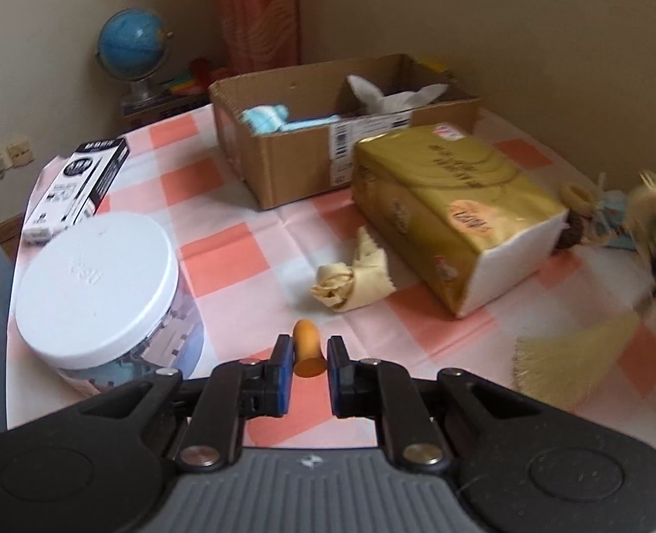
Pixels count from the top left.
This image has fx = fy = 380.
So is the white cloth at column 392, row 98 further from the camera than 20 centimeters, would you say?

yes

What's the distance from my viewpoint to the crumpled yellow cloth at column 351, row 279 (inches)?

9

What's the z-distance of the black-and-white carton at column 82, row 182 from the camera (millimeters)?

318

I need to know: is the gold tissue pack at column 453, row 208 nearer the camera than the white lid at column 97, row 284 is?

no

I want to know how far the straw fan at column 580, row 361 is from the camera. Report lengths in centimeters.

21

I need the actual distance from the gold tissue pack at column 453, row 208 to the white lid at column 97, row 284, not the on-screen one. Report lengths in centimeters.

20

